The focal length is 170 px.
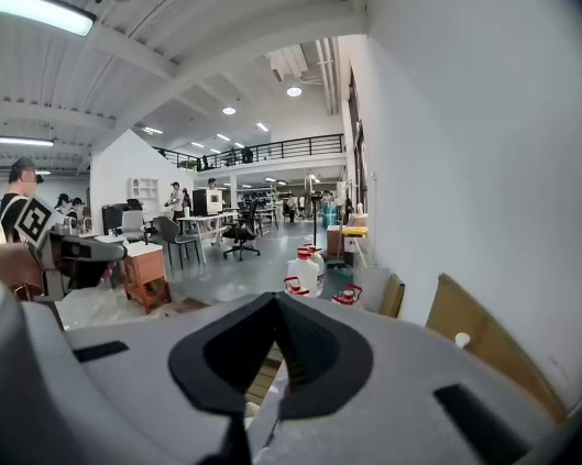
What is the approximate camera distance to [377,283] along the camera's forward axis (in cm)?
117.0

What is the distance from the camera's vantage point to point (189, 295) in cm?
172.9

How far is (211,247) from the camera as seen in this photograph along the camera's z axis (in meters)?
3.443

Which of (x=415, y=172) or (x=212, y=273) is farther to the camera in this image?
(x=212, y=273)

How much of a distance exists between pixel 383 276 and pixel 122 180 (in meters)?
6.365

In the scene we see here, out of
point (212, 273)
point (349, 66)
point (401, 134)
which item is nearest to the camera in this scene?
point (401, 134)

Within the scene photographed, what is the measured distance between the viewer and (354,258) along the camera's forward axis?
2.042 m

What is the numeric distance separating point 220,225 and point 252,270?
4.896ft

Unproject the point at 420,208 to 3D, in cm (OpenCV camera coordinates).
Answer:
(67.8, -10.7, 75.1)

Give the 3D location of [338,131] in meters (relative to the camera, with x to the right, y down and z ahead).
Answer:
(2.011, -4.034, 5.896)

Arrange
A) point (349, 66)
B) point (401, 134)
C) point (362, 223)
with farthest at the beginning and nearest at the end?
point (349, 66), point (362, 223), point (401, 134)

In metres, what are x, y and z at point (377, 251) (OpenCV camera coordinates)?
(0.923, 0.212, 1.693)

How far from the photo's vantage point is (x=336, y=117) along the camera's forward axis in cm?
570.7

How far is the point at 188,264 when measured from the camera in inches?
98.49

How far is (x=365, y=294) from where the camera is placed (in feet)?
4.022

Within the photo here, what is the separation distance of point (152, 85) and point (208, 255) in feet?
9.556

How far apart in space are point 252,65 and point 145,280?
6022 mm

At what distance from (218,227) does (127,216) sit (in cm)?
204.6

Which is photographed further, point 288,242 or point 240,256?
point 288,242

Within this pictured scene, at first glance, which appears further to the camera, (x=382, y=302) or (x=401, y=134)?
(x=382, y=302)

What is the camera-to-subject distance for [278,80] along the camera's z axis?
377.7 centimetres

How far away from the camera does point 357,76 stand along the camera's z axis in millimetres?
1673

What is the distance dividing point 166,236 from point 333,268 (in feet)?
8.450
